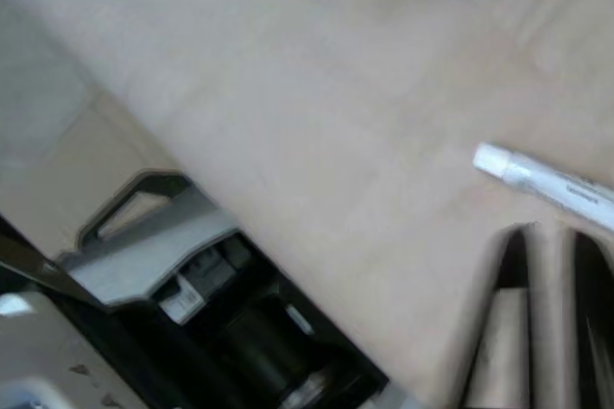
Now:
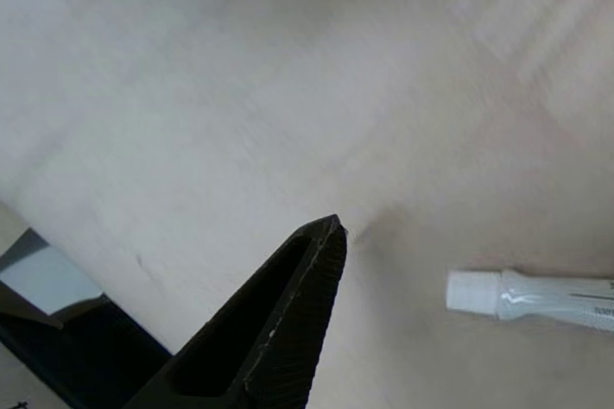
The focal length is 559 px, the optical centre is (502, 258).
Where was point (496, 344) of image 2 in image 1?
[503, 220]
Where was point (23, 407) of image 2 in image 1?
[82, 368]
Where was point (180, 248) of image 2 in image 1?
[289, 155]
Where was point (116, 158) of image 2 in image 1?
[251, 94]
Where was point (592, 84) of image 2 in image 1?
[565, 47]
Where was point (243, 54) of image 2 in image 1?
[343, 28]
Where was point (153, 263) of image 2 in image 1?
[268, 166]
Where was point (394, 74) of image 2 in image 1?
[439, 40]
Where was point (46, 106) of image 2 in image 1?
[208, 61]
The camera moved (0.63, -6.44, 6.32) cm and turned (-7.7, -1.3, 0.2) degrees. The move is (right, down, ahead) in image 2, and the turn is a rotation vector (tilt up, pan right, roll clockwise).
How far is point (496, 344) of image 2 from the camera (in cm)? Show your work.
Same point in image 1: (503, 220)
Lens distortion: small
Without the rotation = (503, 220) rotated by (7.7, 1.3, -0.2) degrees = (516, 143)
Disparity in y = 143 - 344 = -201 px
Pixels from centre = 143 - 258 = -115 px
Depth = (focal length * move down - pixels from centre * move ahead) / disparity = (559 * (-6.44) - (-115) * 6.32) / (-201) = (-3599.96 - (-726.8)) / (-201) = -2873.16 / (-201) = 14.3 cm
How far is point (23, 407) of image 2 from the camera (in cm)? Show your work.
Same point in image 1: (82, 368)
Lens distortion: small
Without the rotation = (82, 368) rotated by (7.7, 1.3, -0.2) degrees = (109, 292)
Disparity in y = 292 - 407 = -115 px
Pixels from centre = 292 - 258 = 34 px
Depth = (focal length * move down - pixels from centre * move ahead) / disparity = (559 * (-6.44) - 34 * 6.32) / (-115) = (-3599.96 - 214.88) / (-115) = -3814.84 / (-115) = 33.2 cm
